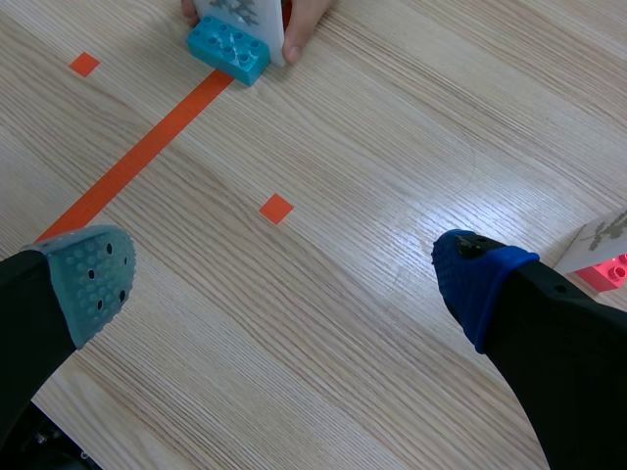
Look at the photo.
Taking depth into account, the spot at pixel 187,455 and the spot at pixel 483,313 are twenty-four centimetres apart.
Between the spot at pixel 483,313 and the spot at pixel 436,383, the one lying at greater depth is the spot at pixel 436,383.
The distance of the spot at pixel 557,87 from the spot at pixel 436,383 is about twenty-nine centimetres.
Looking through the camera, the spot at pixel 557,87 is about thirty-five centimetres away.
The distance from the spot at pixel 213,397 to the spot at pixel 337,133 is twenty-three centimetres.
The camera is separated from the spot at pixel 187,455 by twenty-five centimetres.
